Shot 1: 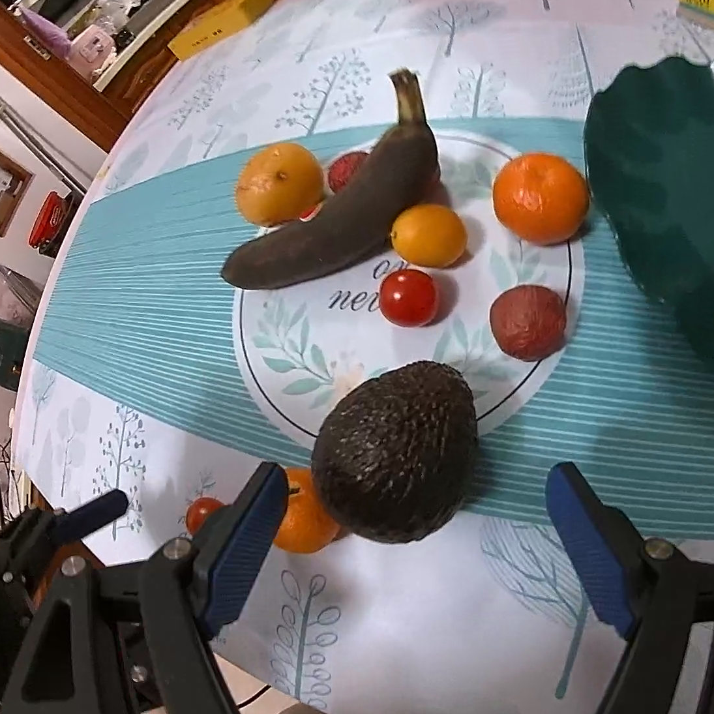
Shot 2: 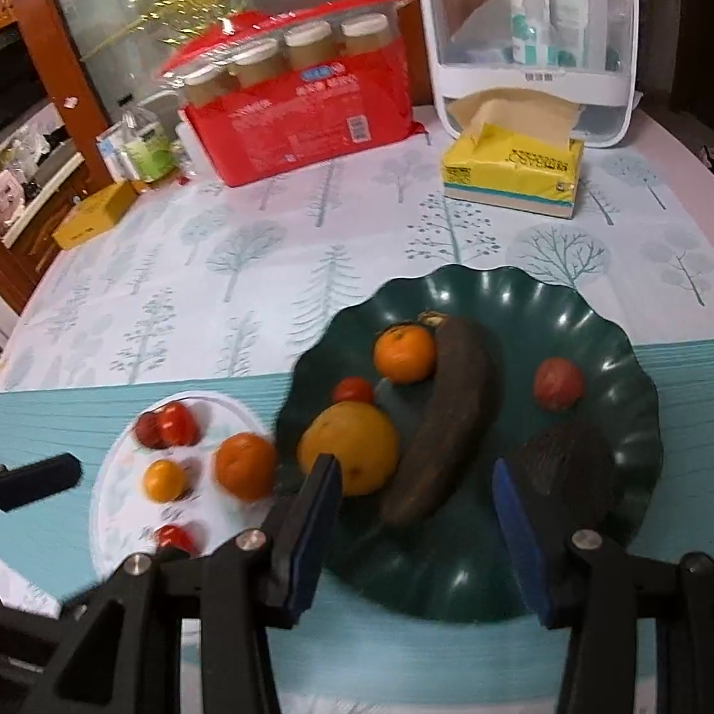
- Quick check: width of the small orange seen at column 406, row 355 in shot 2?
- 4.1 centimetres.
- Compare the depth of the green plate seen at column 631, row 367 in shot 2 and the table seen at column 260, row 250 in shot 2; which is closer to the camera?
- The green plate.
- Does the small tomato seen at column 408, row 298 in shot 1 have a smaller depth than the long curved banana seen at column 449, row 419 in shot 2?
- Yes.
